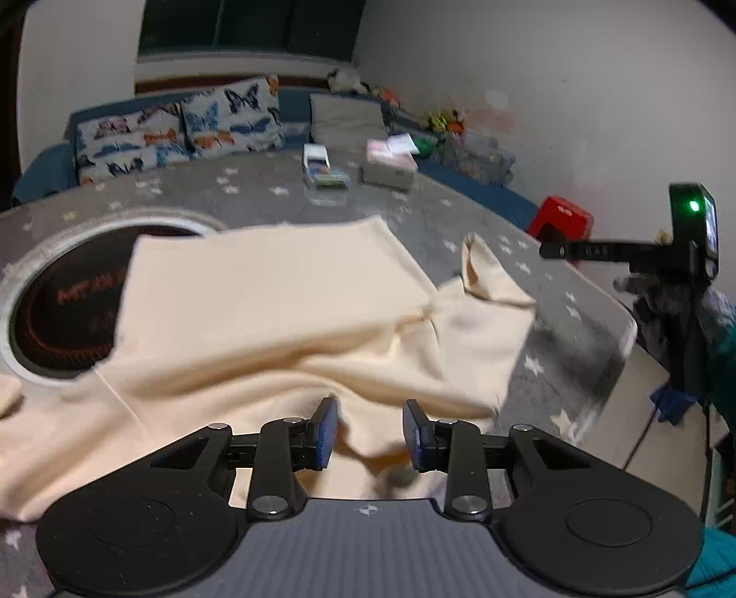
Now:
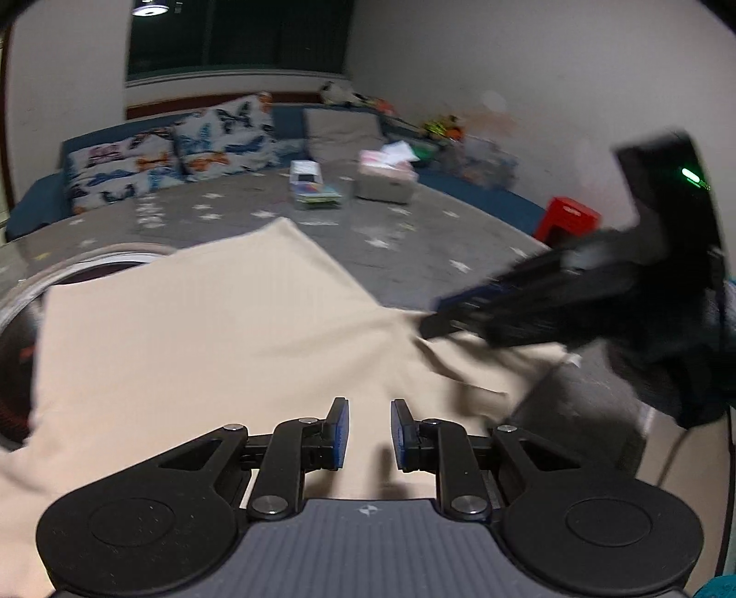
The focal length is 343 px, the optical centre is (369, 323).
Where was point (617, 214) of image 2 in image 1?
[609, 218]
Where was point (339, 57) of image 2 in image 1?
[348, 45]
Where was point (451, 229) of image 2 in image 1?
[445, 216]
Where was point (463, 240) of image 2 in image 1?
[455, 226]
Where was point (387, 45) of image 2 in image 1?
[396, 36]
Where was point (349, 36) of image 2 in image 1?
[359, 25]
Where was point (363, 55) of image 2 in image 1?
[371, 44]
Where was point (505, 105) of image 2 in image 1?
[508, 103]
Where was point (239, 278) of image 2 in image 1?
[262, 242]
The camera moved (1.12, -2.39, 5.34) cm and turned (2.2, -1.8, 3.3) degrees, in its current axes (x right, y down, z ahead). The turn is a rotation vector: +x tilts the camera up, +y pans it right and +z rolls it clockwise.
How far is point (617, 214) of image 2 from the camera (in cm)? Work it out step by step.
Match in image 1: (609, 218)
Lens distortion: too large to triangulate
Depth ≈ 152.3 cm
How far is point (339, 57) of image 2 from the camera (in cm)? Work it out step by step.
Match in image 1: (348, 45)
Lens distortion: too large to triangulate
Depth ≈ 254.1 cm
